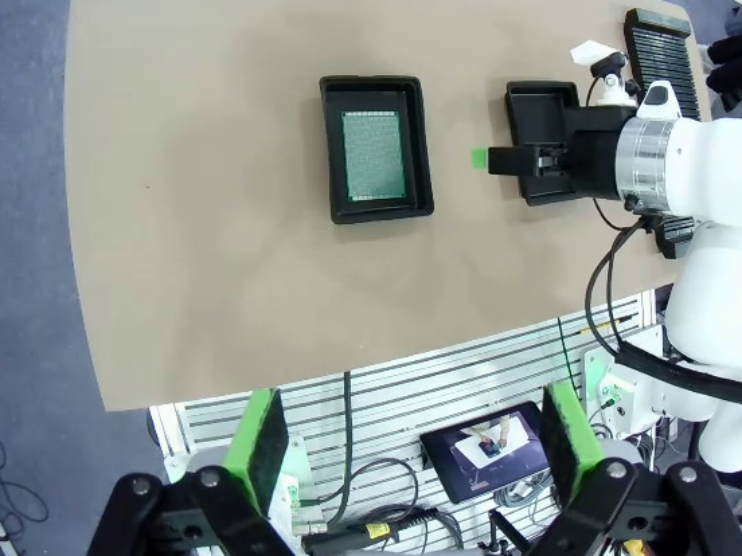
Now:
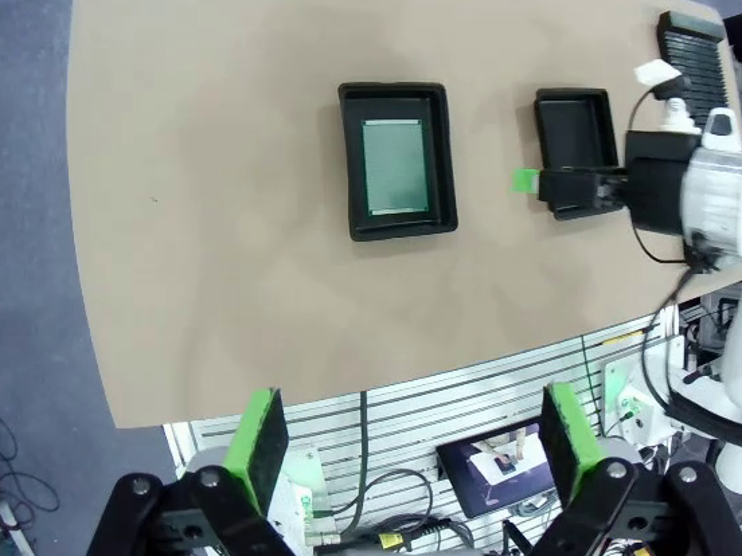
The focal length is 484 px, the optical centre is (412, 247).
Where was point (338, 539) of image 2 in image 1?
[324, 528]
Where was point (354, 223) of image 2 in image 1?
[335, 208]
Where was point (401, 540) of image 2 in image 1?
[388, 530]
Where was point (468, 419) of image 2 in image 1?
[451, 407]
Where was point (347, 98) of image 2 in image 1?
[328, 91]
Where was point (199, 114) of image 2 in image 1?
[189, 107]
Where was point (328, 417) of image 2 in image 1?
[313, 405]
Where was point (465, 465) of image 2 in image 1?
[450, 452]
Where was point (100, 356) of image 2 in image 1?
[91, 339]
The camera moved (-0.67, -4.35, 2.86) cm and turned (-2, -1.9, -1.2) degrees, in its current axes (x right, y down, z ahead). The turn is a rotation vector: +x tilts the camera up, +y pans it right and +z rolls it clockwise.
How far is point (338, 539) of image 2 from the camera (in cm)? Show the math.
In image 1: (324, 528)
Lens distortion: too large to triangulate
Depth ≈ 68.9 cm
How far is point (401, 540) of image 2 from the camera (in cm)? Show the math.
In image 1: (388, 530)
Lens distortion: too large to triangulate
Depth ≈ 74.8 cm
